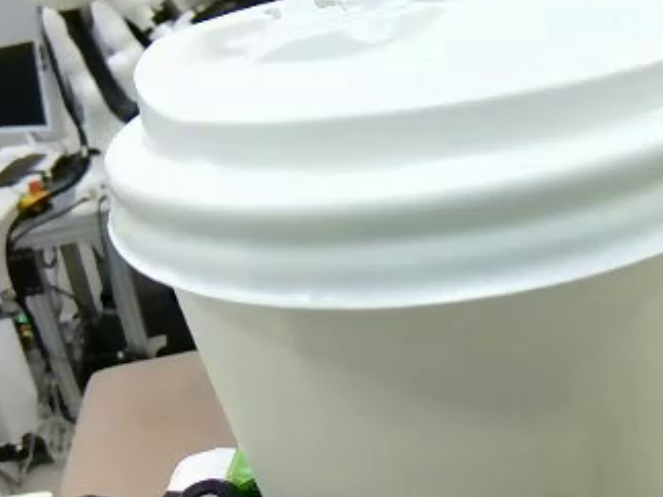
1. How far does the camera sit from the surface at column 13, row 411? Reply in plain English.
I'd say 7.7 feet.
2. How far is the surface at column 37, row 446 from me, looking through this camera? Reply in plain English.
Close to 7.9 feet.
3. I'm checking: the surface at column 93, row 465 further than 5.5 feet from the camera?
no
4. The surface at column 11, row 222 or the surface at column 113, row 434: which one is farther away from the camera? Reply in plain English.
The surface at column 11, row 222 is further away.
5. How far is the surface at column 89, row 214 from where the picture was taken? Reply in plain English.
Somewhere near 7.2 feet.
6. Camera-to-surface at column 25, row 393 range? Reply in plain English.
Approximately 7.7 feet.
